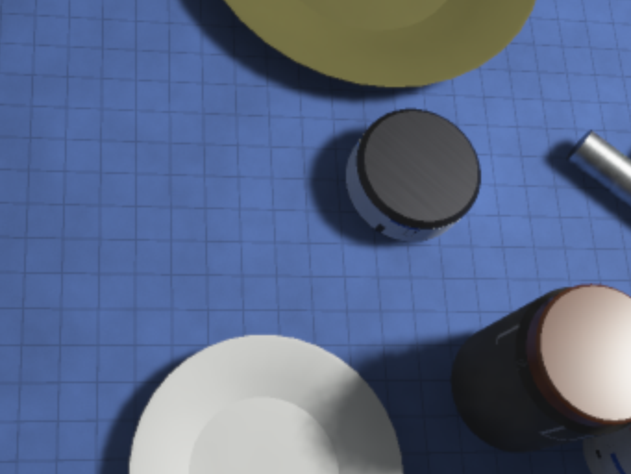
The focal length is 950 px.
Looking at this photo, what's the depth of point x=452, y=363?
24.7 inches.
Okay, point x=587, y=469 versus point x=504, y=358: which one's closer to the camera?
Point x=504, y=358.
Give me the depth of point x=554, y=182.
27.1 inches.
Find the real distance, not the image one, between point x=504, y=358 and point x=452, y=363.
3.4 inches.
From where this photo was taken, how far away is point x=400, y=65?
26.3 inches.
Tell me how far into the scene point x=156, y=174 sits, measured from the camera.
24.3 inches.
